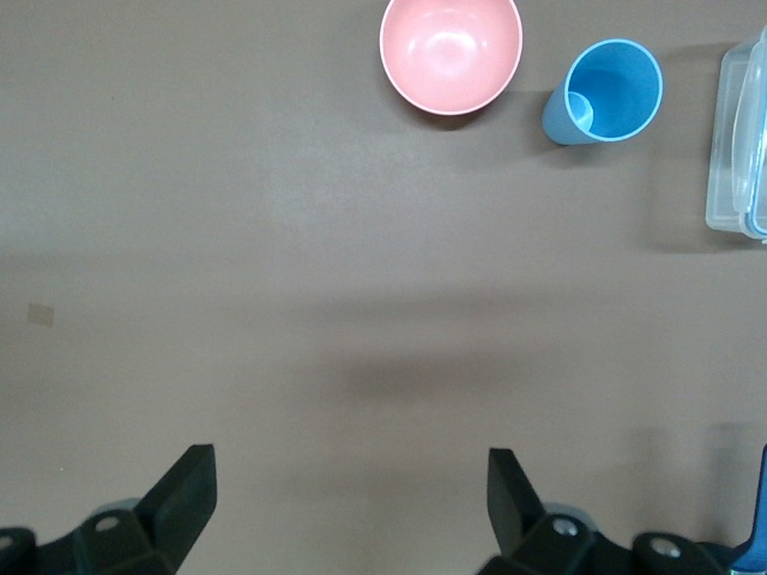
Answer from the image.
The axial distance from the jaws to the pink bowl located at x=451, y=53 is 13.5 in.
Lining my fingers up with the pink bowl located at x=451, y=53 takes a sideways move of 3.2 in right.
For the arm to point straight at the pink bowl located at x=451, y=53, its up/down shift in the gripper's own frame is 10.4 in up.
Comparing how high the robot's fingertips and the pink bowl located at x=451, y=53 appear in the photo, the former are lower.
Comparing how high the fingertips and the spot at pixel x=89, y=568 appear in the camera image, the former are higher.
